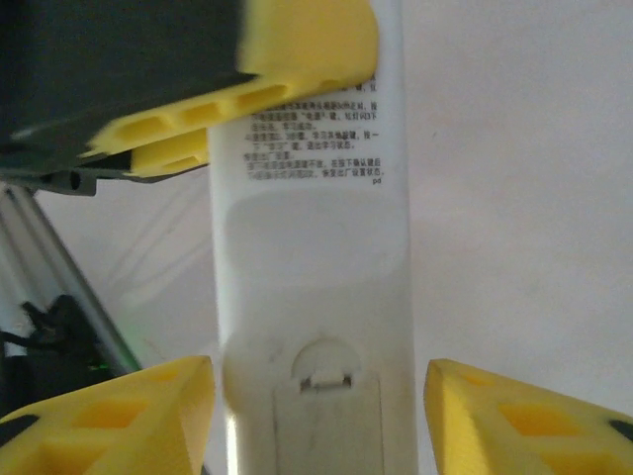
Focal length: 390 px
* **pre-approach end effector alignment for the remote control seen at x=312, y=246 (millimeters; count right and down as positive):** [-2, -34]
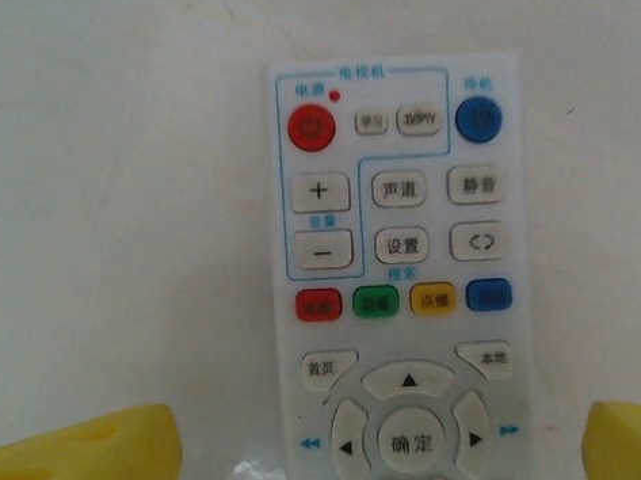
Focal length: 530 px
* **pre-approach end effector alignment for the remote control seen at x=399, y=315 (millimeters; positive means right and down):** [3, -18]
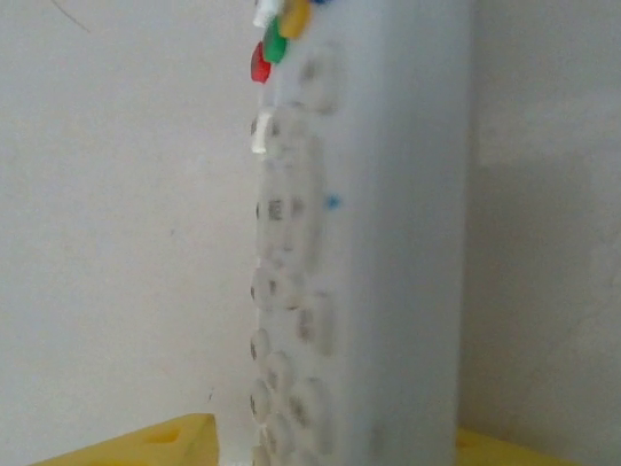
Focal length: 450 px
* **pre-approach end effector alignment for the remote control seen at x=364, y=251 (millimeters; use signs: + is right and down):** [6, -51]
